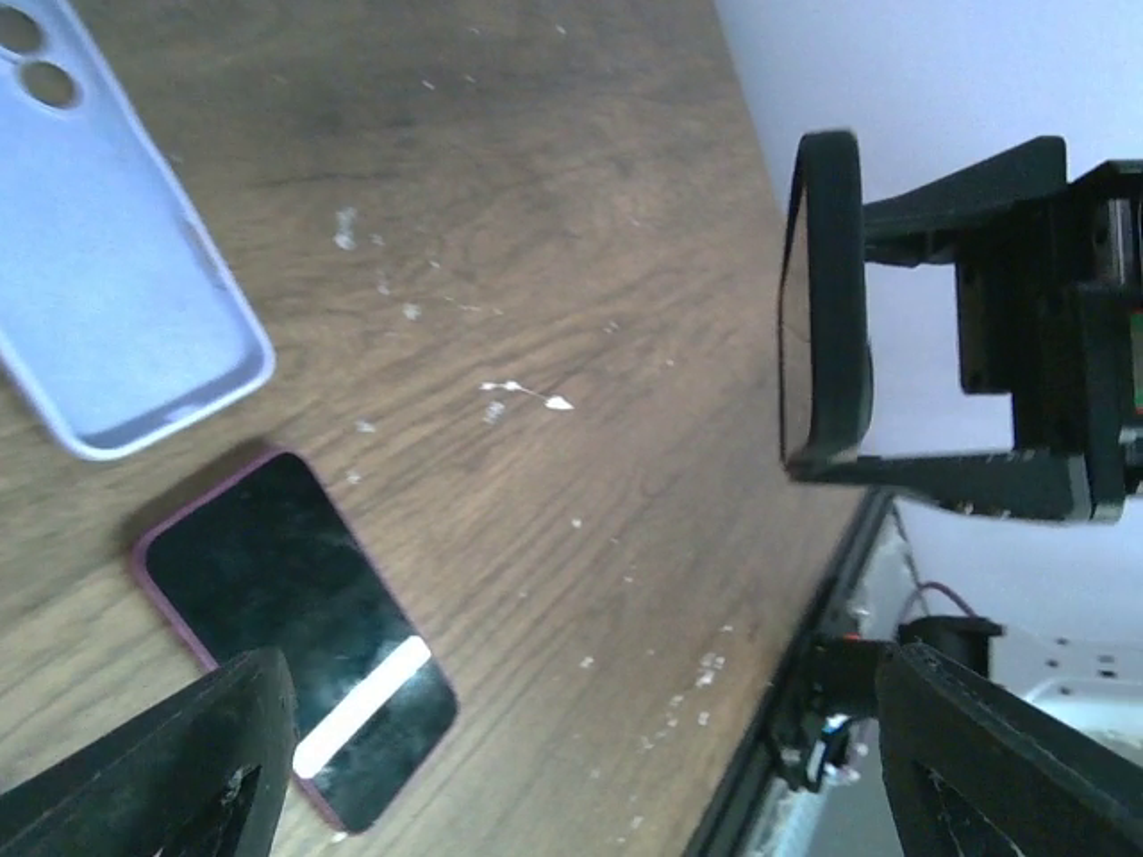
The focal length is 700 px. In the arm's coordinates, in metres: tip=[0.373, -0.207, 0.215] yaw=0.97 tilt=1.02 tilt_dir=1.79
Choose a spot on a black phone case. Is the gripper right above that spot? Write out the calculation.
Black phone case: pixel (825, 313)
Where the gripper would land: (126, 641)
Error right in the picture ≈ 0.086 m
Error up in the picture ≈ 0.080 m
Picture right, in the arm's axes = (cos(yaw), sin(yaw)) = (cos(0.97), sin(0.97)) = (0.565, 0.825)
Picture up, in the arm's axes = (-sin(yaw), cos(yaw)) = (-0.825, 0.565)
Move = error right · picture right + error up · picture up = 0.086 · (0.565, 0.825) + 0.080 · (-0.825, 0.565) = (-0.017, 0.116) m
Goal = tip + move = (0.373, -0.207) + (-0.017, 0.116) = (0.356, -0.091) m
Length of the move = √((-0.017)² + 0.116²) = 0.117 m
Lined up (within 0.02 m)? 0.117 ≥ 0.02, so no
